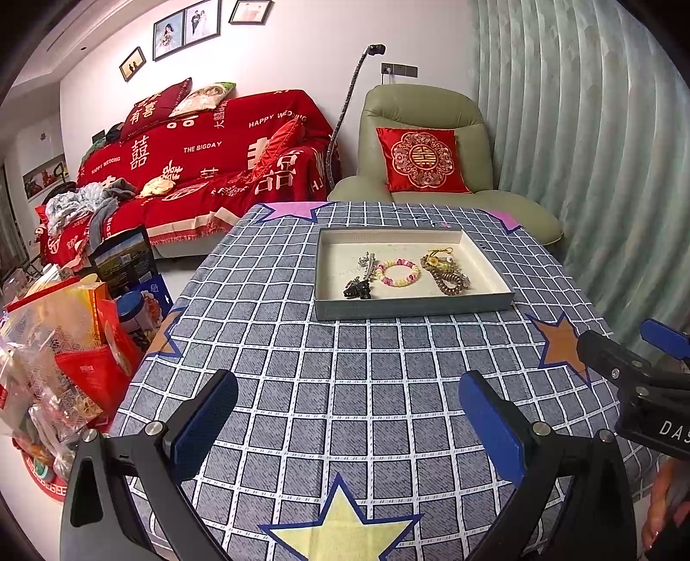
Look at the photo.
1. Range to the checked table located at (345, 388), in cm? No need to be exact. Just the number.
27
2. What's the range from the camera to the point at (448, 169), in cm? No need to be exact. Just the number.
111
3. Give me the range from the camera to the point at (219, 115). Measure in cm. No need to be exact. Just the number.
132
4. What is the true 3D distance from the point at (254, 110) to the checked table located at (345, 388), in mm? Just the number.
1770
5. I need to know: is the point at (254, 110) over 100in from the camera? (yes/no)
no
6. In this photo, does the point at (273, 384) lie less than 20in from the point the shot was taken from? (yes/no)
yes
